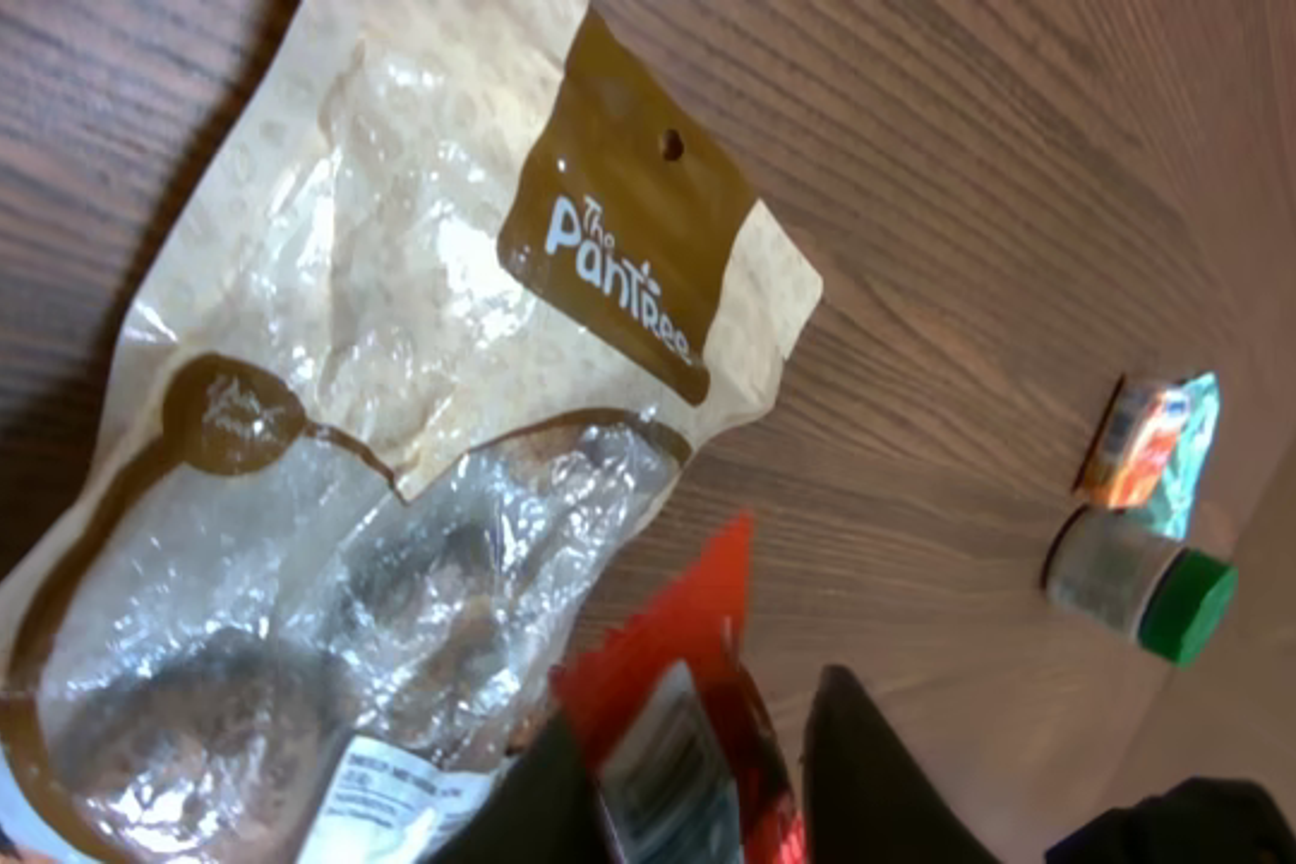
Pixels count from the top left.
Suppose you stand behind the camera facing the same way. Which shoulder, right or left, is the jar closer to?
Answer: Right.
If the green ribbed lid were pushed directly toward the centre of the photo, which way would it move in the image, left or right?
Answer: Left.
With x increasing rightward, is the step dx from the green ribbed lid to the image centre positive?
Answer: No.
